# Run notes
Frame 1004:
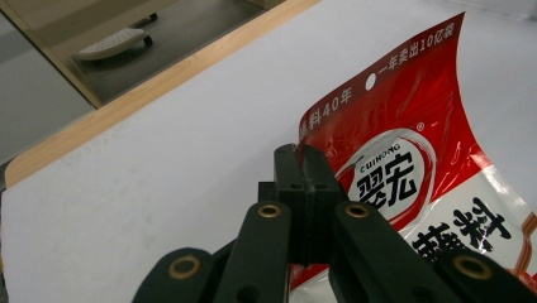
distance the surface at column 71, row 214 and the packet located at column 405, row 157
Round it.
approx. 32 centimetres

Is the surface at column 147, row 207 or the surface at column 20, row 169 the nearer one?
the surface at column 147, row 207

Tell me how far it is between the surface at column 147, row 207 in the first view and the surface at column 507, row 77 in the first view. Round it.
approx. 39 centimetres

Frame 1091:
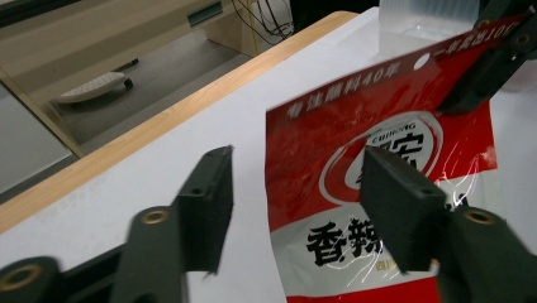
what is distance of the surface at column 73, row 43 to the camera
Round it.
approx. 111 centimetres

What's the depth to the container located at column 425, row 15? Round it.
approx. 51 centimetres

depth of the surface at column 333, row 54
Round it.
approx. 50 centimetres

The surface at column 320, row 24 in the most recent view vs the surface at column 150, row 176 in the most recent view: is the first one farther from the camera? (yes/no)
yes

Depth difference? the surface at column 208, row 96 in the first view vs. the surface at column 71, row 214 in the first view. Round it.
approx. 7 centimetres

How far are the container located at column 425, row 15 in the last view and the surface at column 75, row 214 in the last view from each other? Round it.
approx. 64 centimetres

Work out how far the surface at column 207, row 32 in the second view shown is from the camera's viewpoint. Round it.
approx. 204 centimetres

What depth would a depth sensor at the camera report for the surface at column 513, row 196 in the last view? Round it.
approx. 26 centimetres

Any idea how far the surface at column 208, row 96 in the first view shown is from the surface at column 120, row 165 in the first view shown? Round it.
approx. 13 centimetres

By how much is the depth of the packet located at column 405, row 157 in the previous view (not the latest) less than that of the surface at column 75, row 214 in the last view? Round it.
17 centimetres

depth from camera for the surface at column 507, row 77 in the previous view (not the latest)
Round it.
approx. 29 centimetres

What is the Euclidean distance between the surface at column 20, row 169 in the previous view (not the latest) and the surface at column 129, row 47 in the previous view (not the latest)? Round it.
approx. 150 centimetres

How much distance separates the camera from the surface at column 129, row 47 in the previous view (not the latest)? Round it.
approx. 162 centimetres

